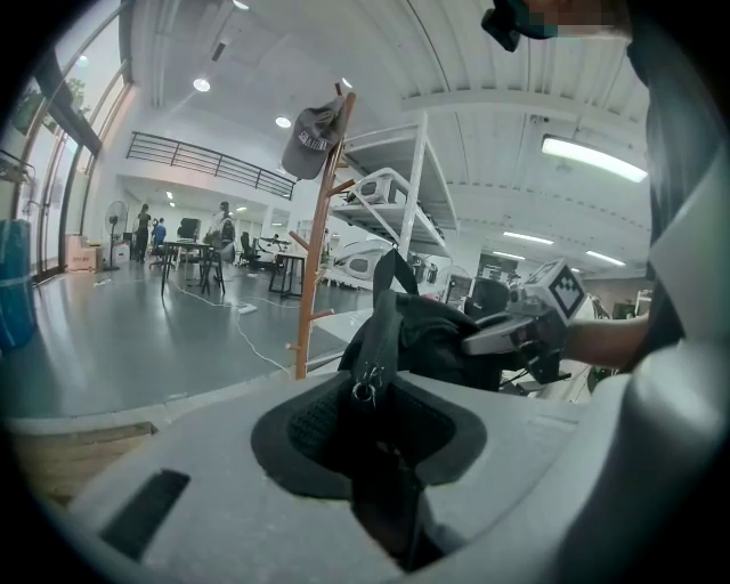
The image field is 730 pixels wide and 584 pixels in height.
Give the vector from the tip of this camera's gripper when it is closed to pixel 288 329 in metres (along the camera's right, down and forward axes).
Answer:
(-0.853, 0.401, 1.659)

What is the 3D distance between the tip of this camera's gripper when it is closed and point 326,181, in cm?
52.4

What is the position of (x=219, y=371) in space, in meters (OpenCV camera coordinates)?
(-1.012, 0.583, 0.918)

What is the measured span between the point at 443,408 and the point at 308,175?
570 millimetres

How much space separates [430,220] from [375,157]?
0.696 metres

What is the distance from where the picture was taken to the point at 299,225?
4.986 metres

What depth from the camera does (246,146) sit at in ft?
12.097

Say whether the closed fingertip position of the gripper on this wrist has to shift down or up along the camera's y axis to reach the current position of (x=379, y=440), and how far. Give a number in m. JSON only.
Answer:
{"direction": "down", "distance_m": 0.047}

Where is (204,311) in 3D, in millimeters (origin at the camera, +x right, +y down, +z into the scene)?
(-1867, 284, 1570)

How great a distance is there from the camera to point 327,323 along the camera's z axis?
47.75 inches

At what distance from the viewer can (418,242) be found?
1612 mm

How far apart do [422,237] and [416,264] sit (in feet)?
0.742

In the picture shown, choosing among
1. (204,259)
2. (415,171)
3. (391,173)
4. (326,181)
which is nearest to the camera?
(326,181)

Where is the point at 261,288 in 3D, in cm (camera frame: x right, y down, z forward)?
(-197.0, 0.7, 300.1)

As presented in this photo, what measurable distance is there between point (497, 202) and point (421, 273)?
2865 mm

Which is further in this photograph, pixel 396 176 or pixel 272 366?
pixel 272 366

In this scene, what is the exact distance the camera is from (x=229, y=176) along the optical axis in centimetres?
377.7

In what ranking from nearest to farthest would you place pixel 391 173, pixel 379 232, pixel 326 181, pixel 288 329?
1. pixel 326 181
2. pixel 391 173
3. pixel 379 232
4. pixel 288 329

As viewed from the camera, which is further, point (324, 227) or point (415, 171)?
point (415, 171)

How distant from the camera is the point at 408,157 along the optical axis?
0.930 metres

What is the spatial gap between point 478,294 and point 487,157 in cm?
229.4

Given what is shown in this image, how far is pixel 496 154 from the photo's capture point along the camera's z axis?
1.627 meters

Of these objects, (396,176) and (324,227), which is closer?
(324,227)

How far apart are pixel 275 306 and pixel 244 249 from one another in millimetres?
3385

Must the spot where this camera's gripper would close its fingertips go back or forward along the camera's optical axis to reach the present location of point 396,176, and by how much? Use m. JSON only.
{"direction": "forward", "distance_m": 0.733}

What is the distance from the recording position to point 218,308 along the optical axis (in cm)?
175.8

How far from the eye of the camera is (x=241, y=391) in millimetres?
835
